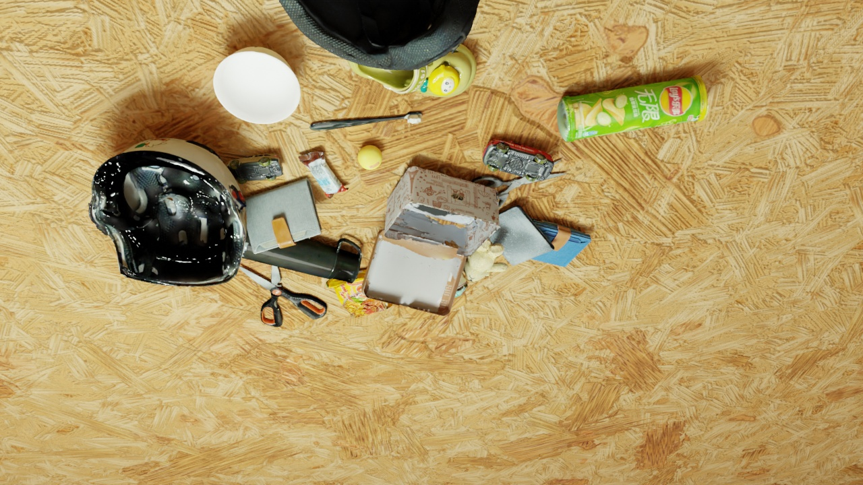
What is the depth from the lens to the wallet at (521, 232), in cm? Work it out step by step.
Edges: (500, 213), (535, 257)
Real size across the line of sight ~ 10.6 cm
Size in the image = sqrt((535 - 500)**2 + (257 - 213)**2) = 56 px
Focal length ~ 620 px
Depth = focal length * real size / size in the image = 620 * 10.6 / 56 = 117.4 cm
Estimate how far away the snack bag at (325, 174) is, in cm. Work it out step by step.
Edges: (308, 152), (338, 192)
Real size across the line of sight ~ 8.6 cm
Size in the image = sqrt((338 - 308)**2 + (192 - 152)**2) = 50 px
Depth = focal length * real size / size in the image = 620 * 8.6 / 50 = 106.6 cm
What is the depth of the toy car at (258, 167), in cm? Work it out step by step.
Edges: (231, 171), (281, 166)
Real size across the line of sight ~ 8.4 cm
Size in the image = sqrt((281 - 231)**2 + (171 - 166)**2) = 50 px
Depth = focal length * real size / size in the image = 620 * 8.4 / 50 = 104.2 cm
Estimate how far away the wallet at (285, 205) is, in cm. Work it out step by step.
Edges: (246, 227), (315, 207)
Real size across the line of sight ~ 12.4 cm
Size in the image = sqrt((315 - 246)**2 + (227 - 207)**2) = 72 px
Depth = focal length * real size / size in the image = 620 * 12.4 / 72 = 106.8 cm
